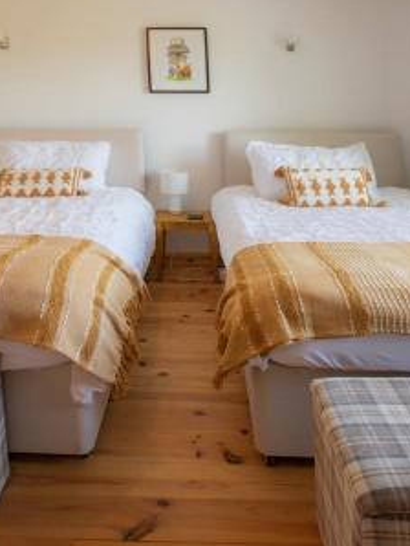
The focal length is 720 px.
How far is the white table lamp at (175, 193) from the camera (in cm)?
448.4
